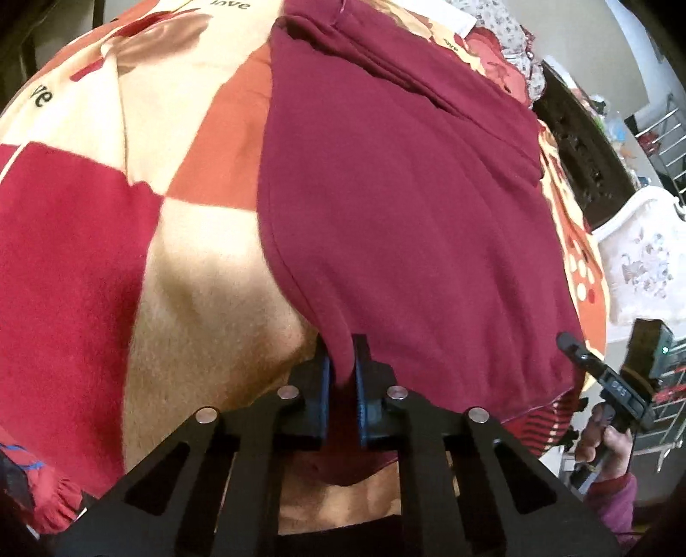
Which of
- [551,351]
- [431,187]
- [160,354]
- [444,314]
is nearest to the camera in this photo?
[160,354]

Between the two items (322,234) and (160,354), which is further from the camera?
(322,234)

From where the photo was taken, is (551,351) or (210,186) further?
(551,351)

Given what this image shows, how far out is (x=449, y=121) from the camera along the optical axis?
0.220 m

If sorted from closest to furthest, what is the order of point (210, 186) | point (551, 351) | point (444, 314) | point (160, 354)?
point (160, 354) → point (210, 186) → point (444, 314) → point (551, 351)

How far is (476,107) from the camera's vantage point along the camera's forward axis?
0.250 m

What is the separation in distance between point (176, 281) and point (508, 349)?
0.205m

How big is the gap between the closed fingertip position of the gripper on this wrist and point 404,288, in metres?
0.046

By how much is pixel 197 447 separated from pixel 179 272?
74 millimetres

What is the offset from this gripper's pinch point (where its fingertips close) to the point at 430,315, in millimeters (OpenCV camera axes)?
(50, -16, 6)

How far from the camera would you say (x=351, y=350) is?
0.343ft

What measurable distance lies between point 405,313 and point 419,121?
170 millimetres

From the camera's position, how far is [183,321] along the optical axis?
9.6cm

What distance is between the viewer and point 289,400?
7.3 centimetres

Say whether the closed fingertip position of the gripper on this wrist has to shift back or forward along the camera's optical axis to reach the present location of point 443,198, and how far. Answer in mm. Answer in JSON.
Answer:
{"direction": "forward", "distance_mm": 39}

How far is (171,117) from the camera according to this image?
11.0 centimetres

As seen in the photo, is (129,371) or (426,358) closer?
(129,371)

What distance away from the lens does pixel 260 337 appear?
0.110m

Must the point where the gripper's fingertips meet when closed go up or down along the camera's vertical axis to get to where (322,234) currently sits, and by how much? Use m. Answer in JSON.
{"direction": "up", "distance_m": 0.057}

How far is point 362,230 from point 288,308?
0.181 feet

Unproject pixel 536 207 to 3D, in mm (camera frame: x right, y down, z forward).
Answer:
(222, -82, 229)

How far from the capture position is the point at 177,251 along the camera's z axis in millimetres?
101

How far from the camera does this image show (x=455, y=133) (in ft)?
0.689

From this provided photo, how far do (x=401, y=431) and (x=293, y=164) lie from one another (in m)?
0.135

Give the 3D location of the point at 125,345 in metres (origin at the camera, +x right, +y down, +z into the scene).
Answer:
(-0.086, 0.026, 0.078)

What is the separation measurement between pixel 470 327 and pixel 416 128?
0.157 meters

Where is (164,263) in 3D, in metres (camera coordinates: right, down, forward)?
(-0.076, -0.007, 0.097)
